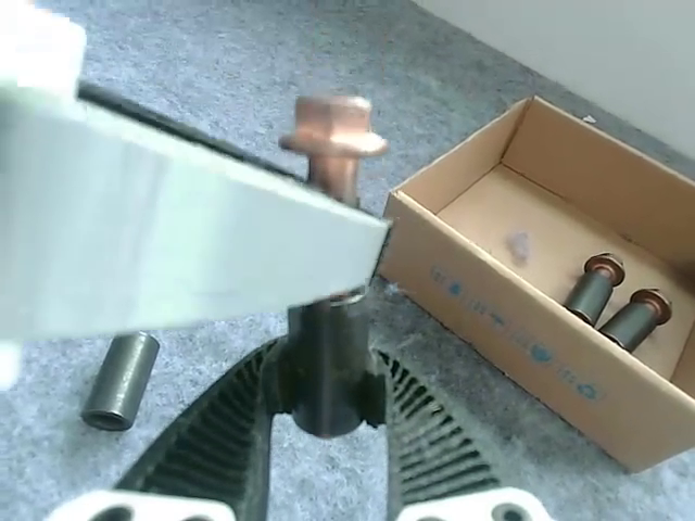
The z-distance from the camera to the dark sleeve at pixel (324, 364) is 10 centimeters.
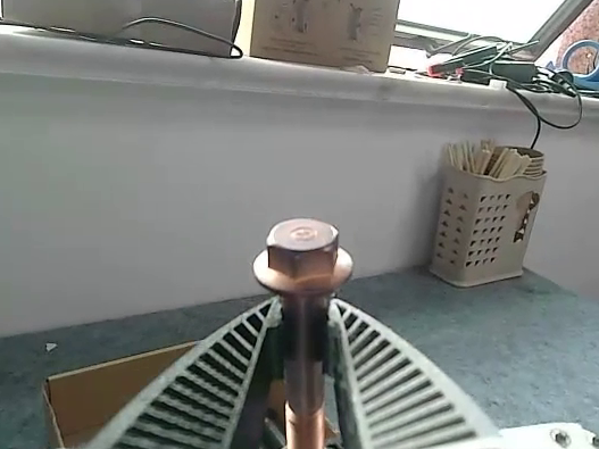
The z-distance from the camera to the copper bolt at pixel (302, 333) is 12 centimeters.
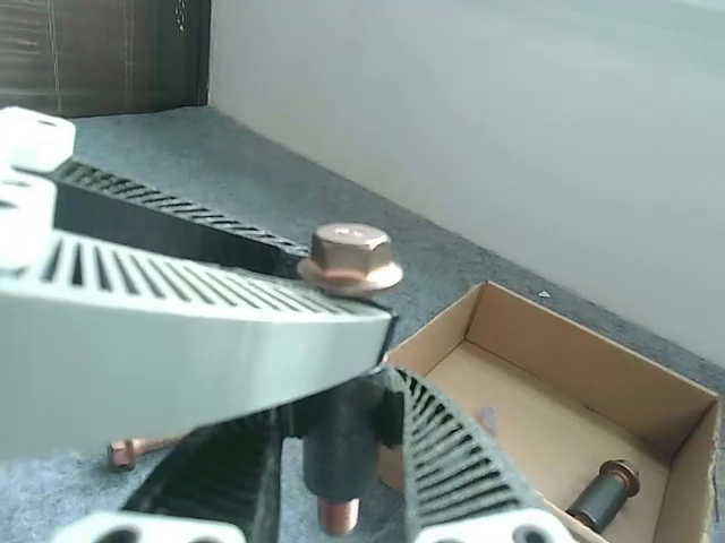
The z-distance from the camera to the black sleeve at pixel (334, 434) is 11 centimeters.
